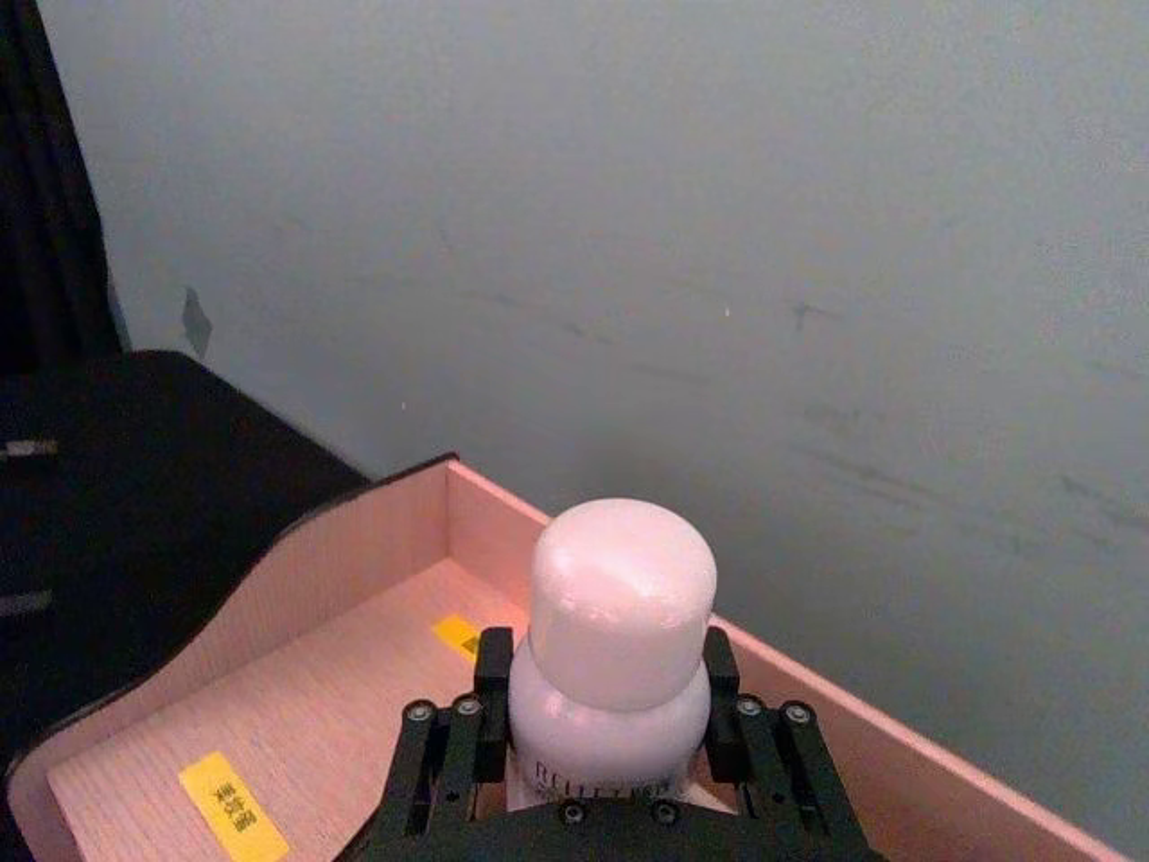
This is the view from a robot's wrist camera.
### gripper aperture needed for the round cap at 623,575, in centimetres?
Approximately 3.1 centimetres

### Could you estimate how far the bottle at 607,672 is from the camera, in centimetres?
Approximately 12.2 centimetres

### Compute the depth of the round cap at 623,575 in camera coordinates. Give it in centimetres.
Approximately 12.0 centimetres

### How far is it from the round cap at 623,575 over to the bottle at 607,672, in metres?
Approximately 0.017 metres

